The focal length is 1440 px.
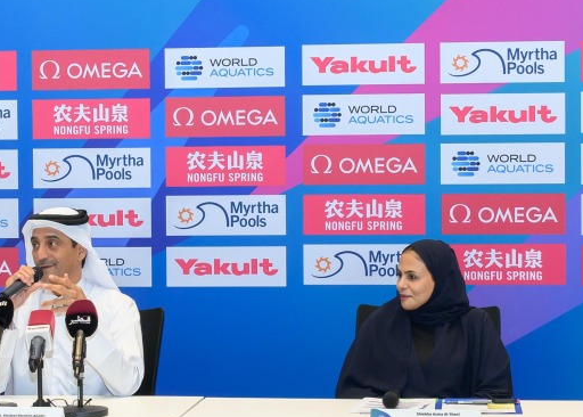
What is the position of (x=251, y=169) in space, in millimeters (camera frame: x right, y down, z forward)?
(-150, -144, 5305)

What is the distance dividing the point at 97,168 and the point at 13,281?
1540mm

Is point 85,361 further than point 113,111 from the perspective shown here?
No

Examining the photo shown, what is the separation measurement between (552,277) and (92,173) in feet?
5.67

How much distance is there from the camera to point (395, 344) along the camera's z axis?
4547 mm

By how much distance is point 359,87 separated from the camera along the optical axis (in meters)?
5.25

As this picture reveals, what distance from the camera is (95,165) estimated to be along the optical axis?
5344 millimetres

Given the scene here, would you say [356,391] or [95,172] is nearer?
[356,391]

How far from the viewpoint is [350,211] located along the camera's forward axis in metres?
5.27

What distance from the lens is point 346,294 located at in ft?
17.4

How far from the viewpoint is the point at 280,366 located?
17.4 feet

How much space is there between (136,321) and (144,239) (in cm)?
86

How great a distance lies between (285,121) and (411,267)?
105cm

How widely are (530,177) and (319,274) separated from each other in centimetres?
84

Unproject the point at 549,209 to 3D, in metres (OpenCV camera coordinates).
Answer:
(0.93, 0.00, 5.22)

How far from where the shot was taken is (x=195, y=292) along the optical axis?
210 inches

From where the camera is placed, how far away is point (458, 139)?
206 inches

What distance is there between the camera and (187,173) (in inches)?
210

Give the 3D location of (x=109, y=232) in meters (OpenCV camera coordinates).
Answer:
(-0.68, 0.09, 5.36)

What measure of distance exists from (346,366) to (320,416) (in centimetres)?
90

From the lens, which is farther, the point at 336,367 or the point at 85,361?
the point at 336,367
